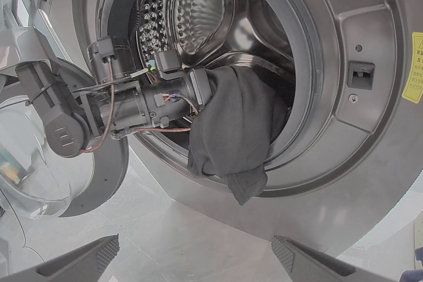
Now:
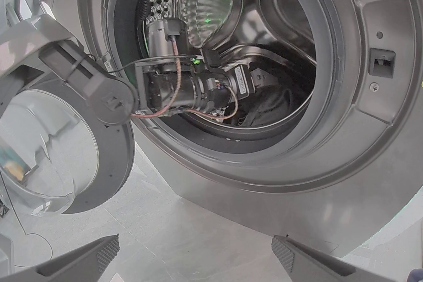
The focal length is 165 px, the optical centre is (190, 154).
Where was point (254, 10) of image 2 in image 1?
[245, 18]
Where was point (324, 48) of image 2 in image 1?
[302, 62]
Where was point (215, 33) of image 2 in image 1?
[208, 40]
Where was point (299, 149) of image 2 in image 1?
[284, 156]
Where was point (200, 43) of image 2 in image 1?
[194, 50]
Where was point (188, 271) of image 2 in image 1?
[182, 273]
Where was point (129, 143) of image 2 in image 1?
[124, 148]
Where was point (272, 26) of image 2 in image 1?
[262, 33]
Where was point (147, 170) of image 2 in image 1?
[142, 173]
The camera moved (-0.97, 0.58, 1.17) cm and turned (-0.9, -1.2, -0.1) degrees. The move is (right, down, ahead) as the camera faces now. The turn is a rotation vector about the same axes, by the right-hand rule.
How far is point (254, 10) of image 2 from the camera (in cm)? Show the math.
Same point in image 1: (245, 18)
Lens distortion: too large to triangulate
Depth ≈ 28.4 cm
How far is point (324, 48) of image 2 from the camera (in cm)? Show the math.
Same point in image 1: (302, 62)
Lens distortion: too large to triangulate
Depth ≈ 9.1 cm
